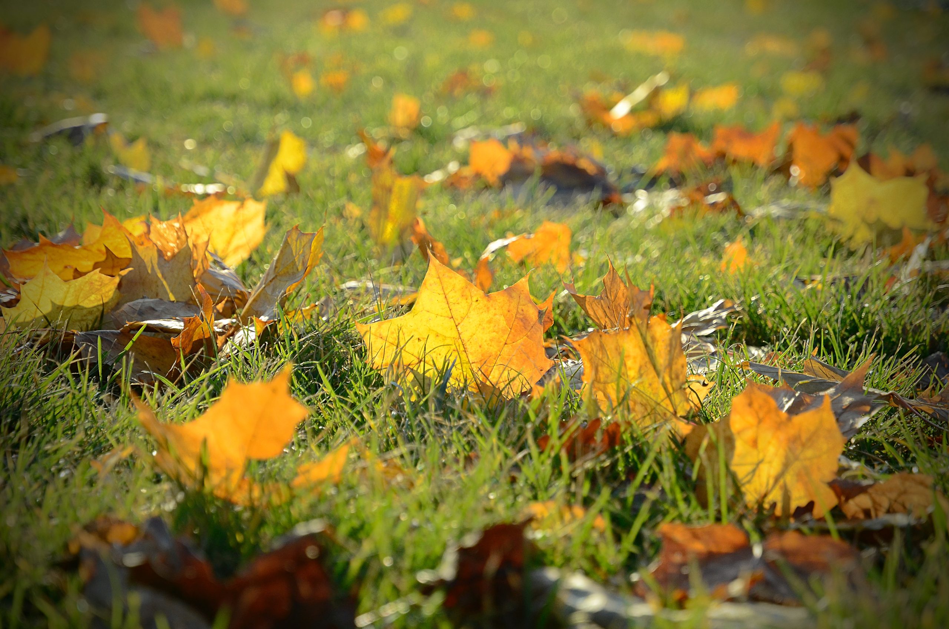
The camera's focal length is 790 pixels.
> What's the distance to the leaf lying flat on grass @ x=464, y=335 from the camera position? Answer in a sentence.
The camera is separated from the leaf lying flat on grass @ x=464, y=335 by 508 millimetres.
